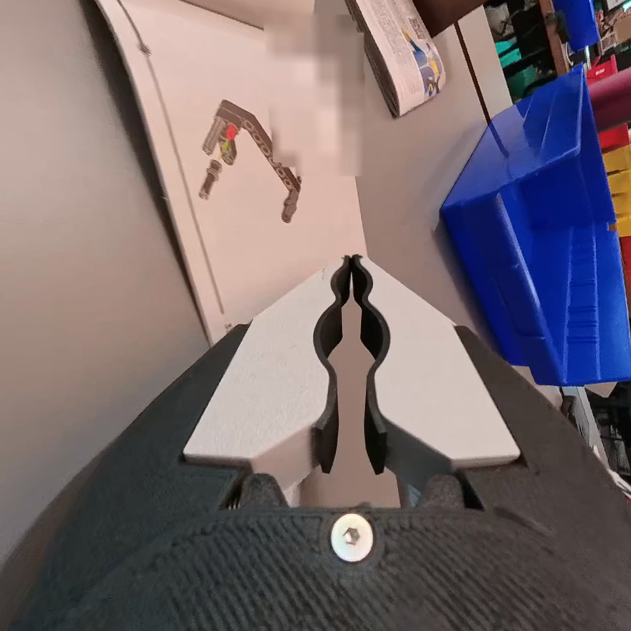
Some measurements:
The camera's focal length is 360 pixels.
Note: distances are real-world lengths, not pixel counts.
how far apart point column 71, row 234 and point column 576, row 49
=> Straight line: 198.1 cm.
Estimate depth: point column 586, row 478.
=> Estimated at 5.8 cm.
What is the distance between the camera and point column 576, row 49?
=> The camera is 128.5 cm from point column 576, row 49.
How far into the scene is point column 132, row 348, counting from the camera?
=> About 11.7 cm from the camera.
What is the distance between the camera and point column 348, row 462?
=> About 17.9 cm from the camera.
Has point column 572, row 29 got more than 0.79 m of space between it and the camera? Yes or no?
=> yes
